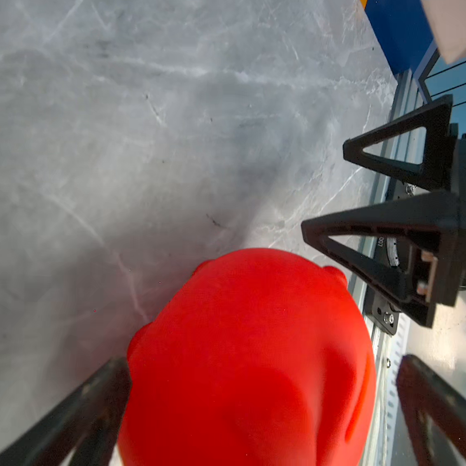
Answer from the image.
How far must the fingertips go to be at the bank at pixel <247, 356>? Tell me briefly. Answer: The bank at pixel <247, 356> lies roughly 0.8 cm from the fingertips.
